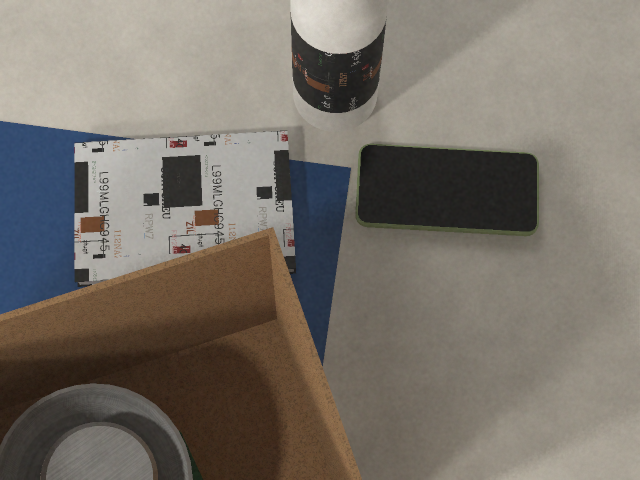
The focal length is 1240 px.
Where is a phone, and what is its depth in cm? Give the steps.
Position in the image: (447, 190)
Edges: (357, 184), (538, 195)
Span in the image = √((538 − 357)² + (195 − 184)²) = 181 px
Actual span ≈ 15.8 cm
Depth = focal length × actual span / span in the image = 1240 × 15.8 / 181 = 108.2 cm
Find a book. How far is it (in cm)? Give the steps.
Position in the image: (176, 199)
Edges: (74, 214), (291, 202)
Span in the image = √((291 − 74)² + (214 − 202)²) = 217 px
Actual span ≈ 18.6 cm
Depth = focal length × actual span / span in the image = 1240 × 18.6 / 217 = 106.3 cm
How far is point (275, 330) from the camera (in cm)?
104.3
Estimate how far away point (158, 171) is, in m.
1.076
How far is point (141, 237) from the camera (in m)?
1.057
